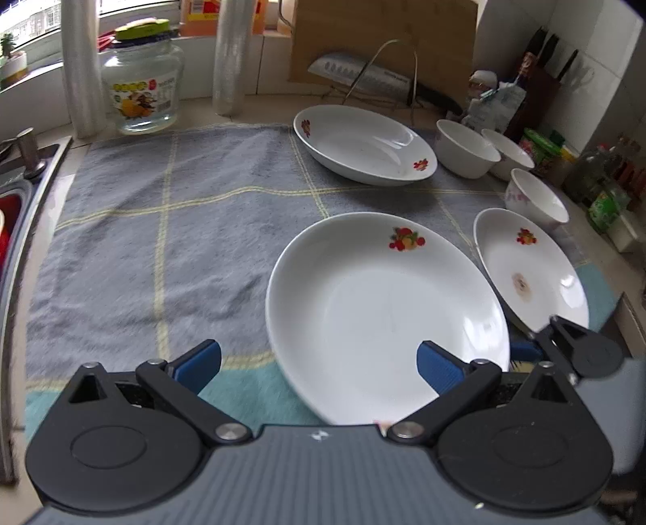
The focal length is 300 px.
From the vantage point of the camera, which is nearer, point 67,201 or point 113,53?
point 67,201

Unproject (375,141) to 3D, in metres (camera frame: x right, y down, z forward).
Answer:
(0.076, -0.179, 0.383)

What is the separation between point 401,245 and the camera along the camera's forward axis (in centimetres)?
25.1

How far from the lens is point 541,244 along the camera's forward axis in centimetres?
30.8

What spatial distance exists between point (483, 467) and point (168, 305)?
0.656ft

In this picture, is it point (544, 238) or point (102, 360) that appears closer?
point (102, 360)

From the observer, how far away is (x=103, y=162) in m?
0.26

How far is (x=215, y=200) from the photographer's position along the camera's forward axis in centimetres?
25.6

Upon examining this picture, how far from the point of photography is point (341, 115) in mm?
379

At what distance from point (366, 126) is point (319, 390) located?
361mm

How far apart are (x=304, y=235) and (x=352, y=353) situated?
0.09m

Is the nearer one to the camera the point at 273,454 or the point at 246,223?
the point at 273,454

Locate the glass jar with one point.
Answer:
(141,94)

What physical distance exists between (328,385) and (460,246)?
0.705 ft

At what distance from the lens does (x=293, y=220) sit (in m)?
0.26

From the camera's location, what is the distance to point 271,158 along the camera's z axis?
1.029 ft

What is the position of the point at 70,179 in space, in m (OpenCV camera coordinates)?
(-0.284, -0.104, 0.242)

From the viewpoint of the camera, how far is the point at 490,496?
33 mm
